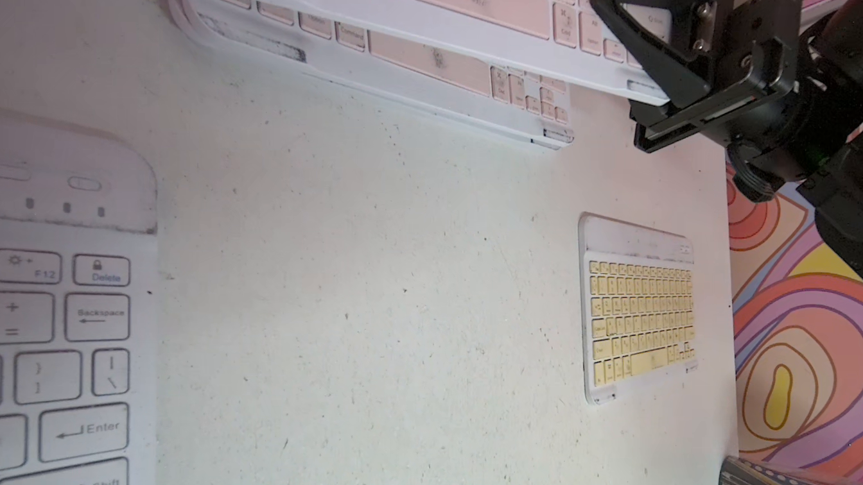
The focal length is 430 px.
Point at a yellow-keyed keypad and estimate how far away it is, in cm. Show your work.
Location: (643, 329)
Edge pixels: (640, 265), (643, 373)
Span in pixels = sqrt((643 - 640)^2 + (373 - 265)^2) = 108 px
True span: about 10.0 cm
Distance from the camera = focal length * true span / span in pixels = 430 * 10.0 / 108 = 39.8 cm
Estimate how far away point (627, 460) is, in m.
0.40
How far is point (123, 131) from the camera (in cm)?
15.0
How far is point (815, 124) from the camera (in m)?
0.28
